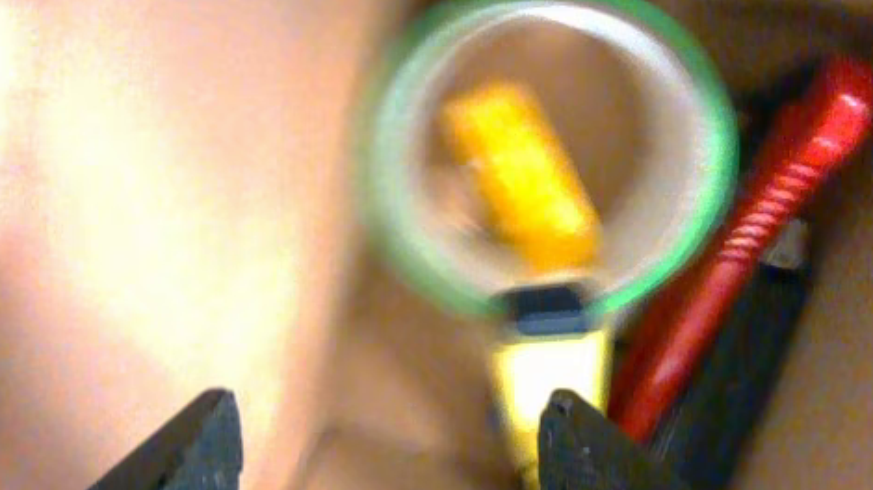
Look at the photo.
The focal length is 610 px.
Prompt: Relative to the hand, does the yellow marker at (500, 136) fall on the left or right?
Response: Right.

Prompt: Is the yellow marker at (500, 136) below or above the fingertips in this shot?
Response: Above.

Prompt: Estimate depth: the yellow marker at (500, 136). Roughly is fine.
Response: 16 cm.

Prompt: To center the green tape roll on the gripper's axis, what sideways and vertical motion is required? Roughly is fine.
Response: 1 cm to the right, 4 cm up.

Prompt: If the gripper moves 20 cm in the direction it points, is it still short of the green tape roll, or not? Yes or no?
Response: No.

